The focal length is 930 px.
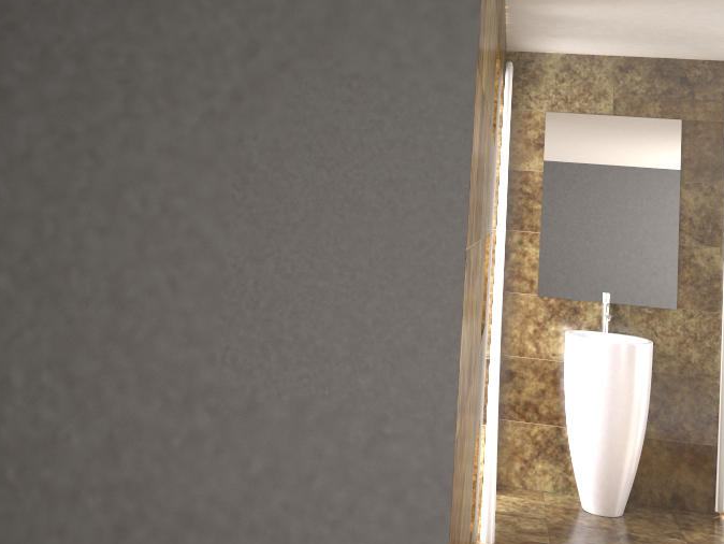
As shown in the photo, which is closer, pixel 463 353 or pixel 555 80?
pixel 463 353

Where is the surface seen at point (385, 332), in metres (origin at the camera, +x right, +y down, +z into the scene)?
(0.04, 0.11, 1.85)

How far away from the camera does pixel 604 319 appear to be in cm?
548

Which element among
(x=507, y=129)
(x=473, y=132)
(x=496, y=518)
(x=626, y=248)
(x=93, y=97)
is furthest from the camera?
(x=626, y=248)

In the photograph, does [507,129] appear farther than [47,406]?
Yes

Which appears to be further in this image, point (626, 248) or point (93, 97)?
point (626, 248)

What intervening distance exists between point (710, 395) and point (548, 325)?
0.93m

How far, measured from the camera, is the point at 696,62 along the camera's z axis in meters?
5.35

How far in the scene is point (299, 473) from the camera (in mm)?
1892

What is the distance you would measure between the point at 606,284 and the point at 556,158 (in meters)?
0.76

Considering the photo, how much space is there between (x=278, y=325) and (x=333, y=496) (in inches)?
13.0

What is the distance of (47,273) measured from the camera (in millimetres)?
1955

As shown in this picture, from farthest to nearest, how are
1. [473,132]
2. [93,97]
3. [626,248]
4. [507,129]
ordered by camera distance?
[626,248] > [507,129] > [93,97] > [473,132]

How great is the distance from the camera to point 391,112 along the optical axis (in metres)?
1.82

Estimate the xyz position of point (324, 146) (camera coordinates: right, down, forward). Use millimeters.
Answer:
(-74, -247, 1848)

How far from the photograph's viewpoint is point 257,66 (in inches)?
73.3

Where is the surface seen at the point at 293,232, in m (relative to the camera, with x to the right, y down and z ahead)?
(-0.14, -0.08, 1.87)

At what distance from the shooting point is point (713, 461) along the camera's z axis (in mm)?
5479

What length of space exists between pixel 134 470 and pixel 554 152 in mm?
4042

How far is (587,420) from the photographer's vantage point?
518 cm

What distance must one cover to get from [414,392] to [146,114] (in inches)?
30.4

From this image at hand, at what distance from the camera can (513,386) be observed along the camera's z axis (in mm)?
5625

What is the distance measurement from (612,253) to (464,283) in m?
3.87
